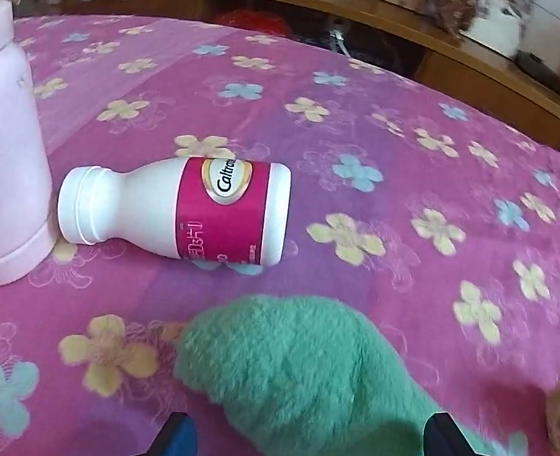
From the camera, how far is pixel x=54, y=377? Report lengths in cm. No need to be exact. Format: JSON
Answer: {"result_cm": 13}
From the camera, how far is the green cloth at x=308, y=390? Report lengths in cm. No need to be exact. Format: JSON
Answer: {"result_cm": 11}
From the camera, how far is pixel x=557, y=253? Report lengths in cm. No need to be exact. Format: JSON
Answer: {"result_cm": 27}
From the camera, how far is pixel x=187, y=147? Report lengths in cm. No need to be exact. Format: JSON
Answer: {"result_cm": 26}
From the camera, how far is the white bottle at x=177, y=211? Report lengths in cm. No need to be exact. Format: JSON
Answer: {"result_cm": 16}
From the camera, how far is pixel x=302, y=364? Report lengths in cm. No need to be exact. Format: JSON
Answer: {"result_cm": 11}
